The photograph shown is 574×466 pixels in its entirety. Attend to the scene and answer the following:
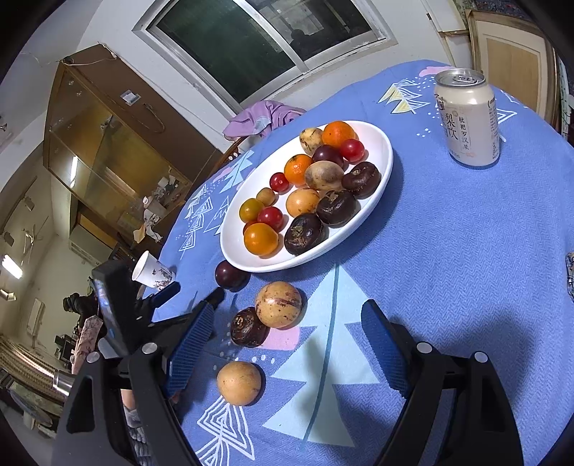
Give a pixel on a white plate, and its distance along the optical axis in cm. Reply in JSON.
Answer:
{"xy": [373, 200], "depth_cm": 17.3}

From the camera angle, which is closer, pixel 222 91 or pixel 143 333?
pixel 143 333

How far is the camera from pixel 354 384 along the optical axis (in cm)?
13.4

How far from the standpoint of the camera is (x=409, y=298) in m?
0.145

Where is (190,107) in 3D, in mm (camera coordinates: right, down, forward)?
(-656, -917, 1167)

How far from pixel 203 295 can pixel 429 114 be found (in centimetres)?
44.5

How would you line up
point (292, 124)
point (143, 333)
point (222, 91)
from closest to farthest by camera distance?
point (143, 333), point (292, 124), point (222, 91)

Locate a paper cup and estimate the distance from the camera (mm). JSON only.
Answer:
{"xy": [153, 274], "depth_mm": 391}

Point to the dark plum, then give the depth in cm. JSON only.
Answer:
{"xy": [230, 275], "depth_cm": 26.4}

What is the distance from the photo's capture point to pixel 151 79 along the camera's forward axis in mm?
948

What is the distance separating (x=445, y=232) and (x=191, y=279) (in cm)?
39.7

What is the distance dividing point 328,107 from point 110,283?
0.513m

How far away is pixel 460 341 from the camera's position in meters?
0.103

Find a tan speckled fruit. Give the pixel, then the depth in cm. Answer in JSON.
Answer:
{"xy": [279, 304], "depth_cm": 18.5}

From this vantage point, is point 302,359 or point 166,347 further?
point 302,359

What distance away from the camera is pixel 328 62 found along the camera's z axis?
0.950 m

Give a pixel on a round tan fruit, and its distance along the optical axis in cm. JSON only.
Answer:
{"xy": [239, 383], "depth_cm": 16.5}

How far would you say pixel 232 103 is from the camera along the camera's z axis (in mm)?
1271

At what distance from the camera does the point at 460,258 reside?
13.3cm

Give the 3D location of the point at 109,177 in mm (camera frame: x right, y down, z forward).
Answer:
(-1443, -545, 1293)

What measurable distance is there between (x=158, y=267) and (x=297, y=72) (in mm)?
1328

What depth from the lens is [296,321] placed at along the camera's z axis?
199 mm

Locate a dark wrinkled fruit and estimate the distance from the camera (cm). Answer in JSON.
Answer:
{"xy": [248, 327], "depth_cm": 20.3}
